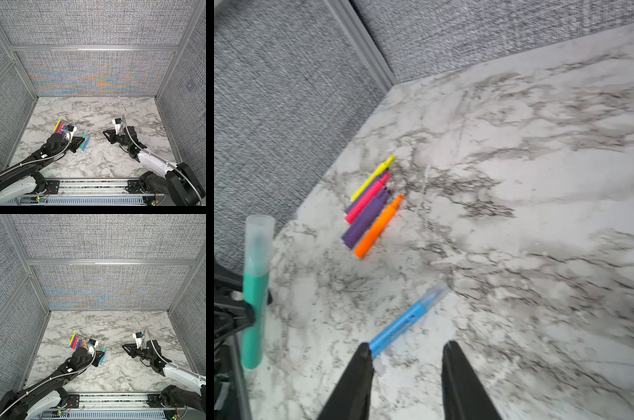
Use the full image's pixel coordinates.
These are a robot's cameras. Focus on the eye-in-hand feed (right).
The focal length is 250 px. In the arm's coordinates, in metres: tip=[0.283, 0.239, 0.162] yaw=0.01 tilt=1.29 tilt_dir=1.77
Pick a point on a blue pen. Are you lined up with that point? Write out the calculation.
Blue pen: pixel (402, 321)
Spot straight below the gripper: (522, 417)
Gap right in the image ≈ -0.101 m
Gap up in the image ≈ 0.085 m
Image right, in the arm's axes = (cos(yaw), sin(yaw)) = (cos(0.01), sin(0.01)) = (1.000, 0.010)
Image up, in the arm's axes = (-sin(yaw), cos(yaw)) = (-0.010, 1.000)
Move = gap right × image right + gap up × image up = -0.101 × (1.000, 0.010) + 0.085 × (-0.010, 1.000) = (-0.102, 0.084) m
Goal = tip + move = (0.283, 0.239) + (-0.102, 0.084) = (0.181, 0.323) m
Length of the move = √((-0.102)² + 0.084²) = 0.132 m
Lined up (within 0.02 m)? 0.132 ≥ 0.02, so no
